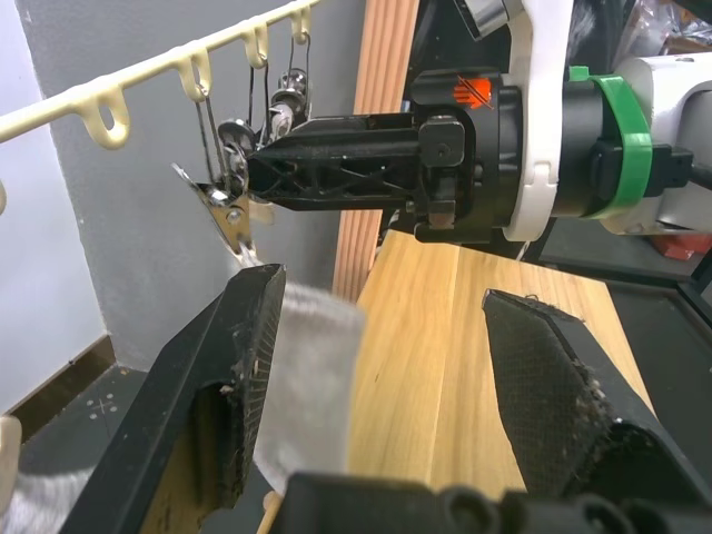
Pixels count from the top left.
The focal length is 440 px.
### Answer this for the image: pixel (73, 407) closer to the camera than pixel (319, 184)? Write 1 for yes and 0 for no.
0

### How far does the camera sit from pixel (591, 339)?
2.9 in

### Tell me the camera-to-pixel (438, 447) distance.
12.3 in

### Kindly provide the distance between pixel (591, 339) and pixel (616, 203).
3.0 in

